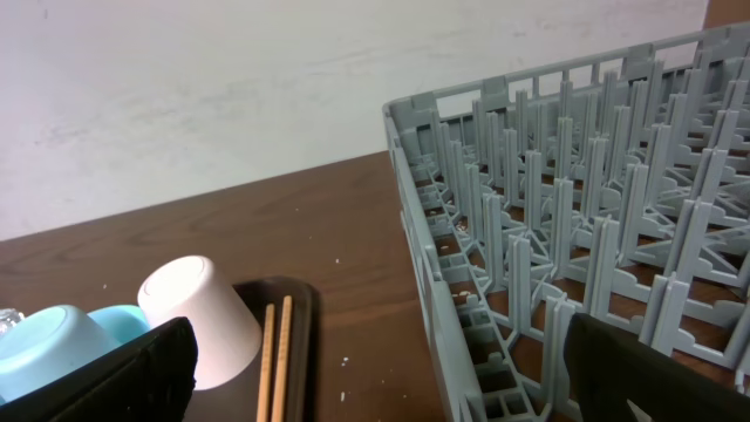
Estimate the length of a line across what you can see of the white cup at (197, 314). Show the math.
True span ≈ 10.1 cm
Endpoints: (163, 266), (240, 373)
Span in the image = √((240 − 163)² + (373 − 266)²) = 132 px
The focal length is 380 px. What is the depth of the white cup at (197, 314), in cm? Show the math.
Depth = focal length × true span / span in the image = 380 × 10.1 / 132 = 29.1 cm
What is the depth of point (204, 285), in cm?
27.1
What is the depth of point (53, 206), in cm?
61.5
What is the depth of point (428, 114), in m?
0.45
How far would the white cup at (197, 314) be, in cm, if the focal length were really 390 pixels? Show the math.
Depth = focal length × true span / span in the image = 390 × 10.1 / 132 = 29.8 cm
